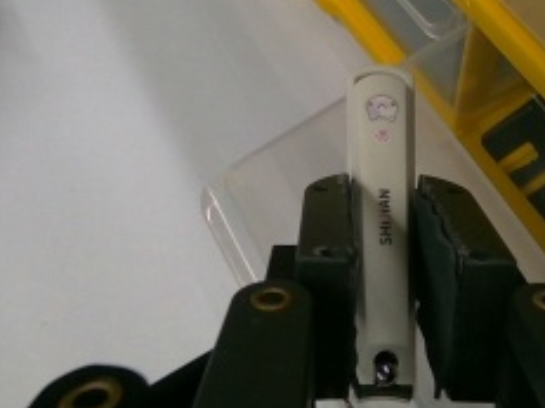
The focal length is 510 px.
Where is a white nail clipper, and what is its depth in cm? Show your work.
Location: (378, 95)
Edges: (379, 67), (382, 397)
Apparent size = √((382 − 379)² + (397 − 67)²) = 330 px
Physical size ≈ 5.9 cm
Depth = focal length × physical size ÷ apparent size = 510 × 5.9 ÷ 330 = 9.1 cm
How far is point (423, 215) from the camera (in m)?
0.092
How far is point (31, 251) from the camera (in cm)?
27.9
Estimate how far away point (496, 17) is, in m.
0.151
